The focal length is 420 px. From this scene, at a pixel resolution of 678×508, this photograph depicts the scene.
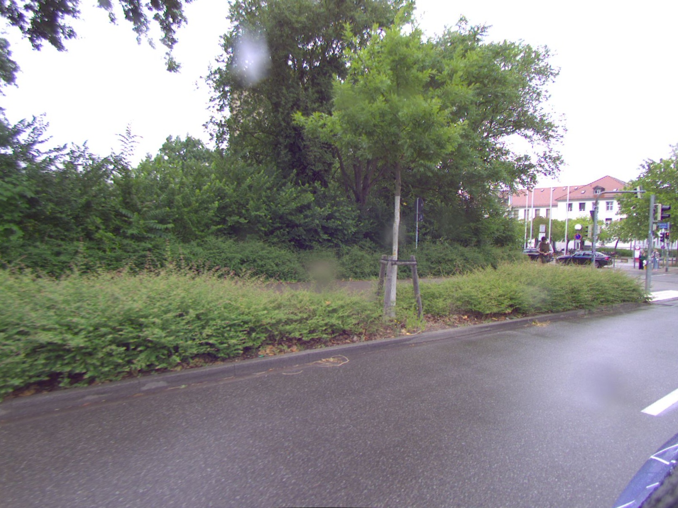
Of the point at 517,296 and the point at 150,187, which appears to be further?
the point at 150,187

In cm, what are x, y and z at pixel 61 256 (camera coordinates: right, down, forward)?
(-611, 6, 906)

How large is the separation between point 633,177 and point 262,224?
45429mm

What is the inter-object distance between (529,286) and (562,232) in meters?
65.3

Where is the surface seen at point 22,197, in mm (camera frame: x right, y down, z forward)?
(-6895, -1195, 8934)

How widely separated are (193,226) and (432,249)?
9514 millimetres

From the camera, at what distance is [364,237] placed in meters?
18.1

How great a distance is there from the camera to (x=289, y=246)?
44.6ft

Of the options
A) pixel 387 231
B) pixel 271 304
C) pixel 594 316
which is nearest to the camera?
pixel 271 304

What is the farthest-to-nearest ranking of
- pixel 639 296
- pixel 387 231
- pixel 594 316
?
1. pixel 387 231
2. pixel 639 296
3. pixel 594 316

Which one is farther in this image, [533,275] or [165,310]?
[533,275]

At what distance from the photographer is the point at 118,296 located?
4.56 meters

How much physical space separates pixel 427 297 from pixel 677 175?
46844 mm

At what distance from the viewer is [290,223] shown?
45.7ft

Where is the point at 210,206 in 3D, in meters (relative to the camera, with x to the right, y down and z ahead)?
(-3.59, -1.29, 11.64)

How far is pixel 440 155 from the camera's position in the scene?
269 inches

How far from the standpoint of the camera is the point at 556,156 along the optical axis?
29499mm

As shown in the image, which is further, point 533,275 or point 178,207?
point 178,207

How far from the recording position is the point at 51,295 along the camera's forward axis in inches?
159

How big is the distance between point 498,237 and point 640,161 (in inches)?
1177

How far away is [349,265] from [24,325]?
10.9 meters

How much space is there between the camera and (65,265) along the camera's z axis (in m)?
9.09

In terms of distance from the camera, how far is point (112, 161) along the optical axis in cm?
1103
